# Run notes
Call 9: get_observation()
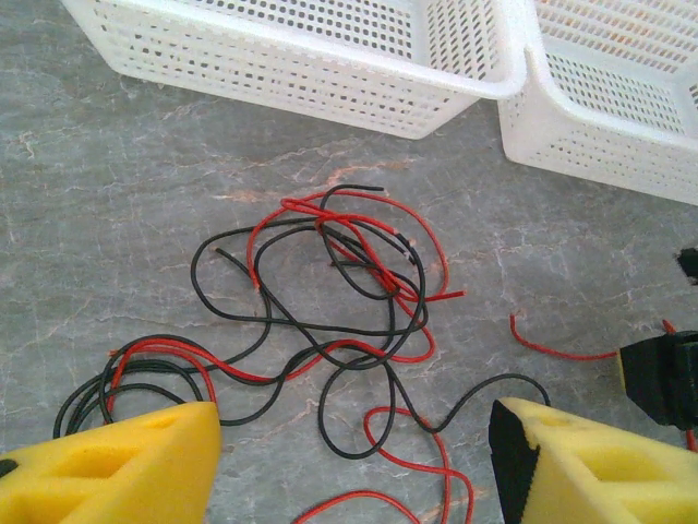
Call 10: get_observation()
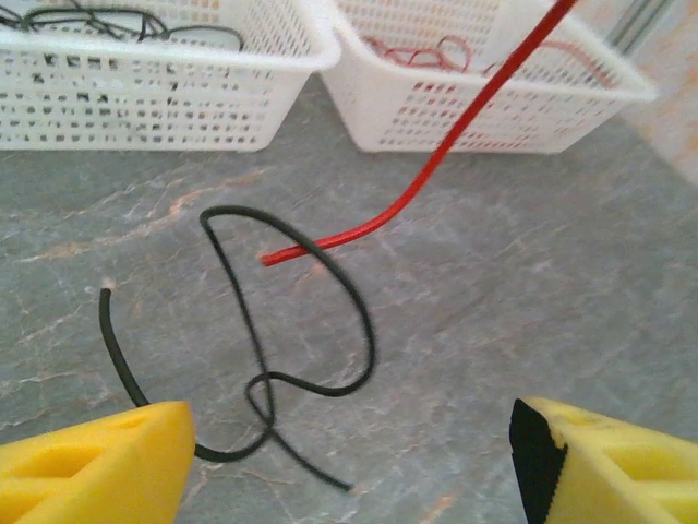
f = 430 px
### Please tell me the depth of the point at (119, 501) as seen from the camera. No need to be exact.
Maybe 7 cm.

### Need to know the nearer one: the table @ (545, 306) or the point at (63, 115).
The point at (63, 115) is nearer.

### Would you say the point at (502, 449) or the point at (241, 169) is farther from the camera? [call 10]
The more distant is the point at (241, 169).

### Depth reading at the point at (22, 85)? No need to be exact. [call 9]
Somewhere near 32 cm.

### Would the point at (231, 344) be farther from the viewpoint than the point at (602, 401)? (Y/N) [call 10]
N.

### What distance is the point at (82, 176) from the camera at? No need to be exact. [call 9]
Depth: 31 cm.

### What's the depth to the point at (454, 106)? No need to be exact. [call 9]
Looks like 33 cm.

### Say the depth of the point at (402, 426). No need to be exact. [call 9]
About 30 cm.

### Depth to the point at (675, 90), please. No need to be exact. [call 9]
The camera is 54 cm from the point at (675, 90).

